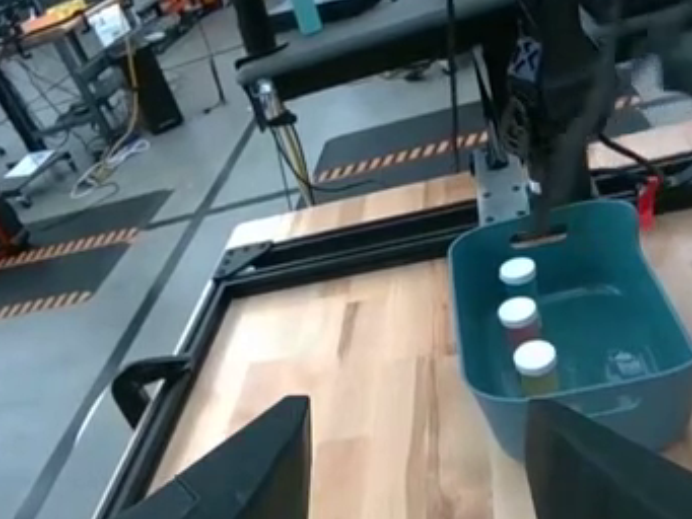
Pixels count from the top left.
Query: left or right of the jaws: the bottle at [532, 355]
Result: Right
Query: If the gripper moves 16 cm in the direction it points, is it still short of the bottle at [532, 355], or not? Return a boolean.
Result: True
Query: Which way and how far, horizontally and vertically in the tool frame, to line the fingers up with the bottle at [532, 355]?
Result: 10.1 cm to the right, 11.9 cm down
